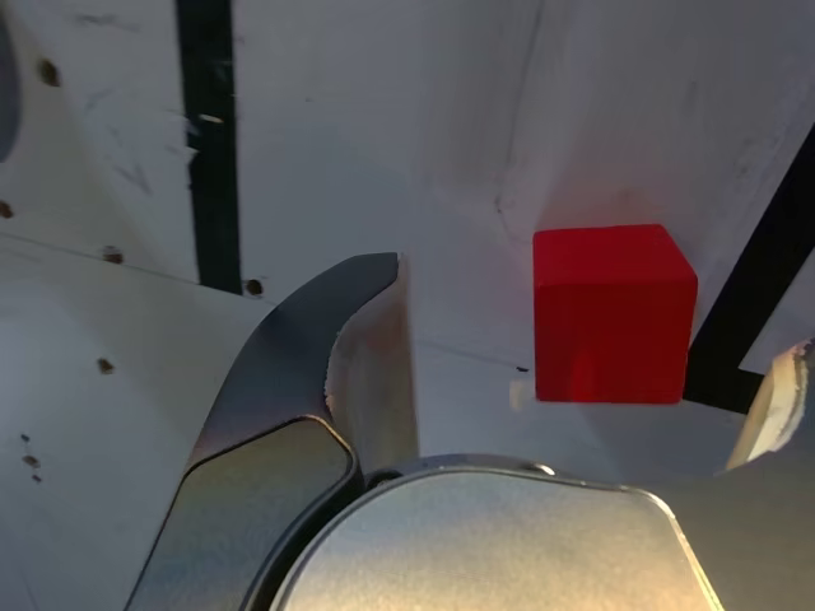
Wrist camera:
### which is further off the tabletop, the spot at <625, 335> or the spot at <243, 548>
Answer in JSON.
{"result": "spot at <243, 548>"}

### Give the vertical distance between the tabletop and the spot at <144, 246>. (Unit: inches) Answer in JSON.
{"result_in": 0.0}

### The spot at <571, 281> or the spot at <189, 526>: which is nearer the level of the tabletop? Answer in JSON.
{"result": "spot at <571, 281>"}

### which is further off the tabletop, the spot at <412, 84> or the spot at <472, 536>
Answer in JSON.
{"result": "spot at <472, 536>"}

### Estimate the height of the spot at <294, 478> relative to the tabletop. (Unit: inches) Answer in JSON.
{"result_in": 4.7}

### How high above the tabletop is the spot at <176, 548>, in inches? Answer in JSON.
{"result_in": 5.1}

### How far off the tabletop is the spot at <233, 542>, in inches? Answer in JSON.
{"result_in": 5.1}

